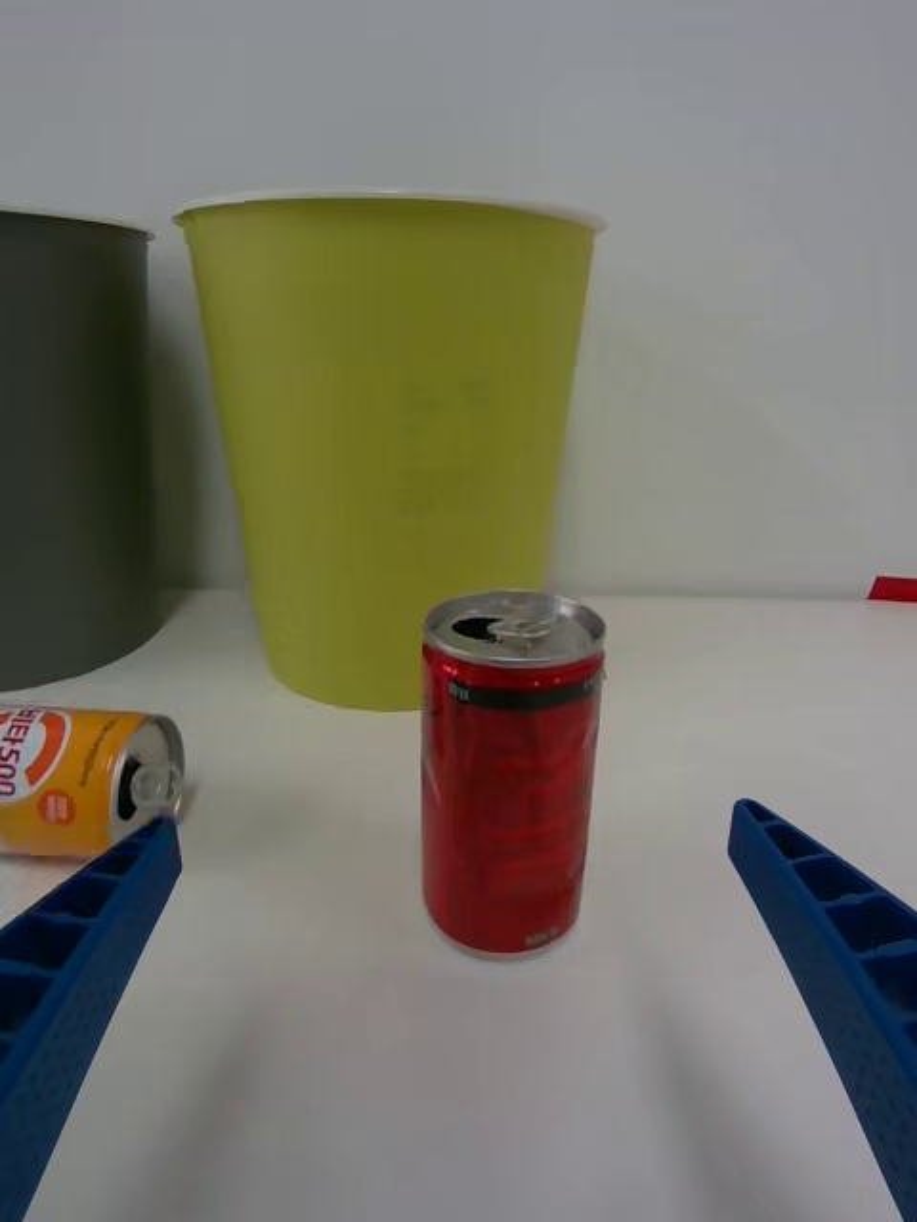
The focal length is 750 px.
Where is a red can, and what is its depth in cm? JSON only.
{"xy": [512, 774], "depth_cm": 20.3}
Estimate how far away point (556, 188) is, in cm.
44.1
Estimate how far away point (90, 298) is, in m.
0.362
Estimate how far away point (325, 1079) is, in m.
0.197
